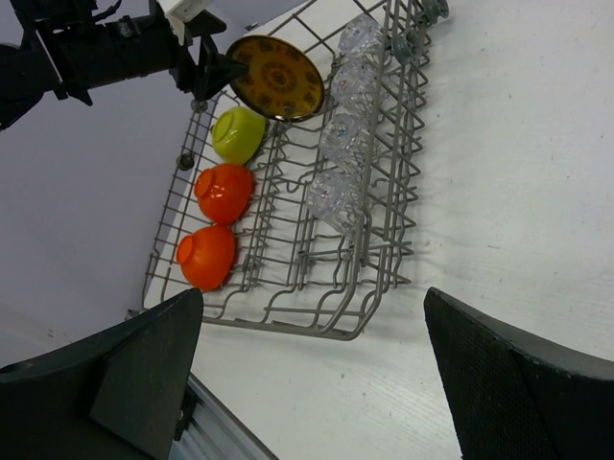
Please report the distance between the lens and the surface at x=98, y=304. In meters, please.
0.794 meters
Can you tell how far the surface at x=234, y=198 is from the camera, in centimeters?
59.5 centimeters
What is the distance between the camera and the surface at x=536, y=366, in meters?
0.073 meters
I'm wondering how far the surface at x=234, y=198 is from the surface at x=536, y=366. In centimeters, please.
55.5 centimeters
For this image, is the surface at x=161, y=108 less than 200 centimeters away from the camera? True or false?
True
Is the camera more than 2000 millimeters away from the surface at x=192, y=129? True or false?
False
